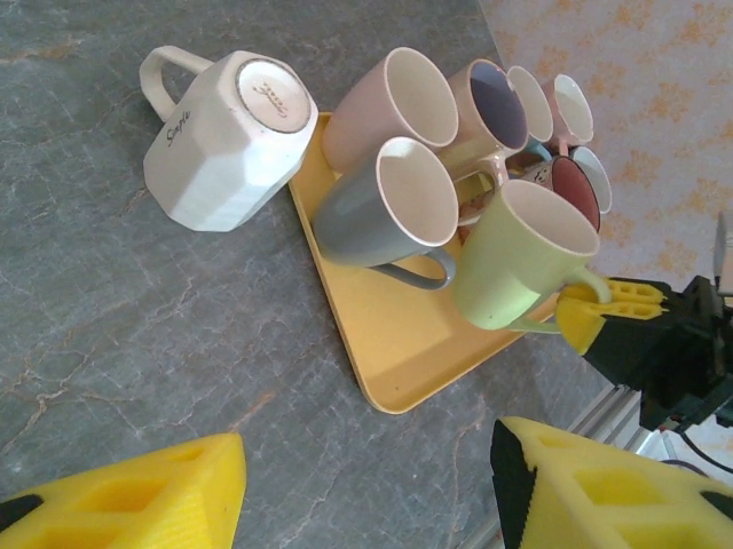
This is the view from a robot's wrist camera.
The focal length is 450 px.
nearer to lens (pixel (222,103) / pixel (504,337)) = Pixel (222,103)
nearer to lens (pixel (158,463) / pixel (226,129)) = Pixel (158,463)
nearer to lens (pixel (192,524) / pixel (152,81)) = Pixel (192,524)
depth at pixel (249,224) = 34.4 cm
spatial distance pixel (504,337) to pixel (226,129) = 38.0 cm
